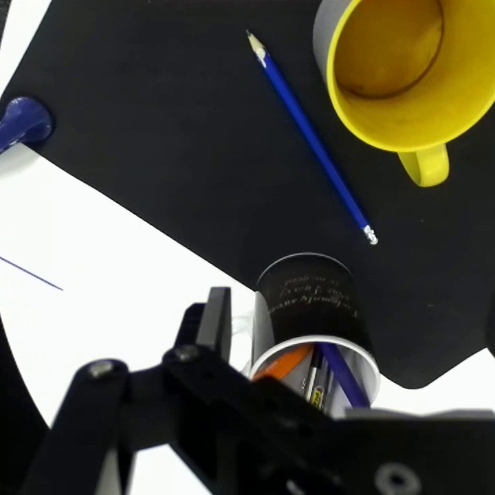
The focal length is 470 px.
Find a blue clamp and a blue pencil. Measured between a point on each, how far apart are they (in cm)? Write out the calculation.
Blue clamp: at (26, 122), depth: about 31.5 cm
Blue pencil: at (270, 69), depth: about 29.9 cm
Gap in the image plane: about 16.6 cm
Depth gap = 31.5 - 29.9 = 1.6 cm
Distance = sqrt(gap in the image plane^2 + depth gap^2) = sqrt(16.6^2 + 1.6^2) = 16.7 cm
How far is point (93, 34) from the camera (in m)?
0.296
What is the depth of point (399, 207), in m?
0.357
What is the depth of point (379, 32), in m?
0.286
